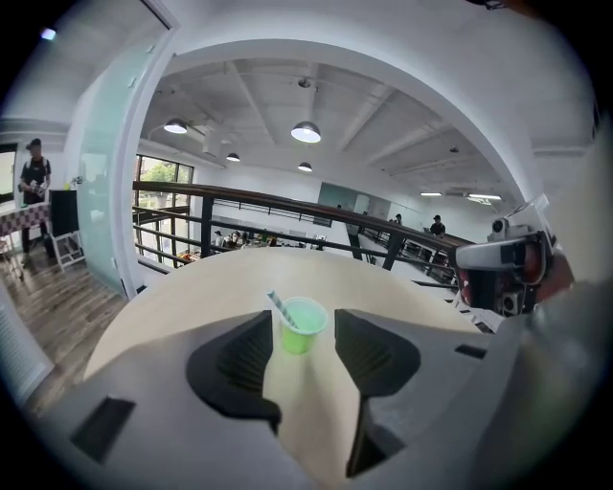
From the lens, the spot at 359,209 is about 658.9 cm away.
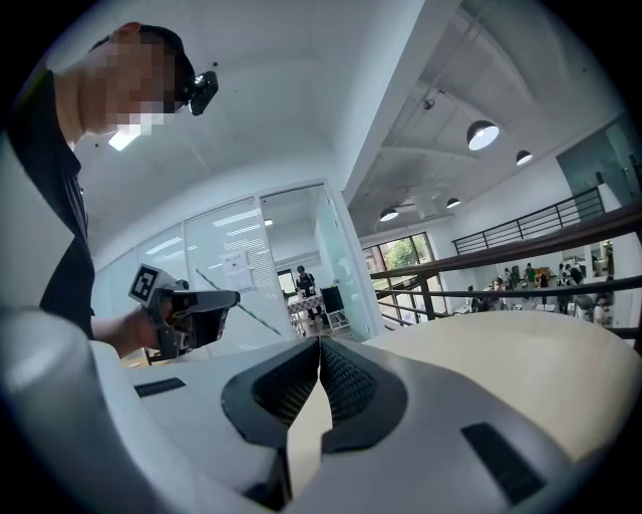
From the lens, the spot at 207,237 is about 159.8 cm away.
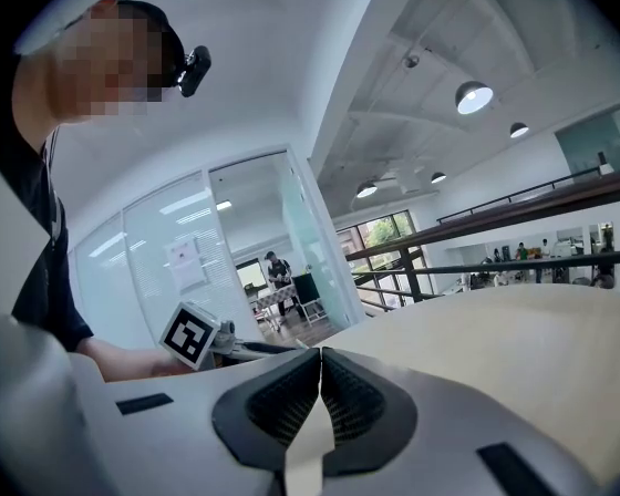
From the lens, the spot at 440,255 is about 529.3 cm away.
